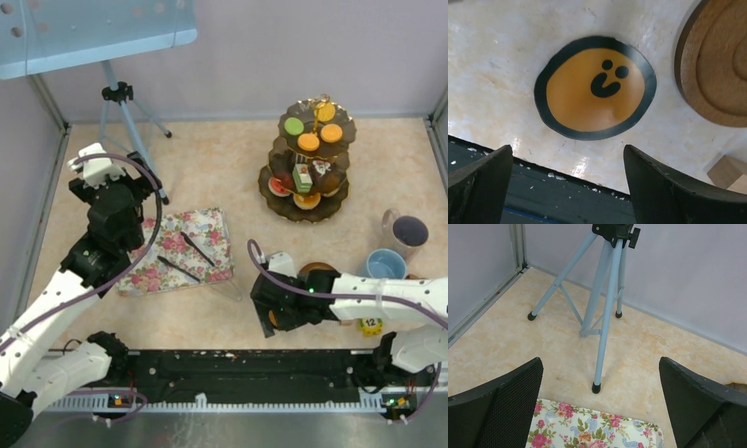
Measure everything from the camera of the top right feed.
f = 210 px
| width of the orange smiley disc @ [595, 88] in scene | 8.3 cm. |
